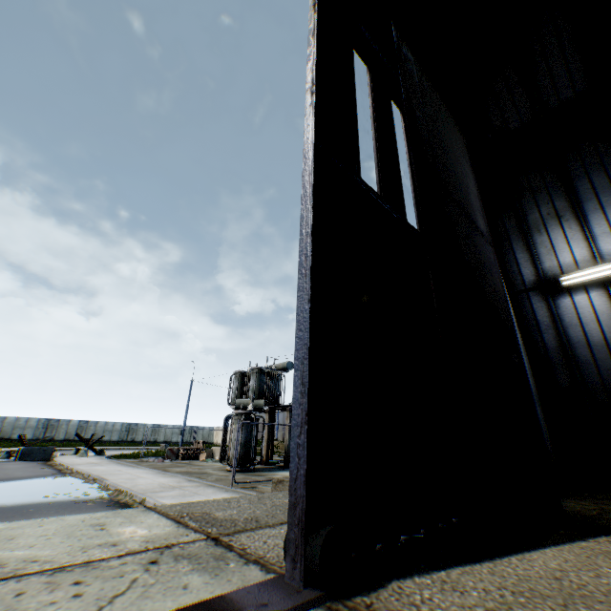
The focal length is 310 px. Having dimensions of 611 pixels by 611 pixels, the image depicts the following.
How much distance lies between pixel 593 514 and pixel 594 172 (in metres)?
9.82

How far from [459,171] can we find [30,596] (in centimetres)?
1016

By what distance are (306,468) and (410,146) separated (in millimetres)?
5529

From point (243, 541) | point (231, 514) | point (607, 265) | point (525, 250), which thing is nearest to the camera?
point (243, 541)

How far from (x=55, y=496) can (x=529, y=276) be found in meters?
16.9

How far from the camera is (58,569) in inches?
106

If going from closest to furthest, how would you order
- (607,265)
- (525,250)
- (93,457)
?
(607,265) < (525,250) < (93,457)

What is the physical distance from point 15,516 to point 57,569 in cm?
671

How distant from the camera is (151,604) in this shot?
2168 mm

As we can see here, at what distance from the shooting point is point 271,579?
8.16 ft

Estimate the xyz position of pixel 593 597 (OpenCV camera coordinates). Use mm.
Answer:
(2328, 2359, 2471)

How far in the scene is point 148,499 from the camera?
8375 mm

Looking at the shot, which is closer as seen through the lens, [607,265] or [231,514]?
[231,514]

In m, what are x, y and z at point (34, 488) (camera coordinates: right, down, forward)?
(-9.40, 6.35, 10.61)

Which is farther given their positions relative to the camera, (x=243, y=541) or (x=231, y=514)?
(x=231, y=514)

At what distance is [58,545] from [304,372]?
10.6ft

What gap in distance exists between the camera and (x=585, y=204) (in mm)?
9758

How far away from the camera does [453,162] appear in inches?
309

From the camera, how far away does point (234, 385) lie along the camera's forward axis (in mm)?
24828

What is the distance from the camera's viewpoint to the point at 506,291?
10586 millimetres

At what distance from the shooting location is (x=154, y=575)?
263cm

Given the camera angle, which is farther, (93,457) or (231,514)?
(93,457)

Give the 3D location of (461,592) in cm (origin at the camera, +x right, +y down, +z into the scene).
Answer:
(127, 233, 248)
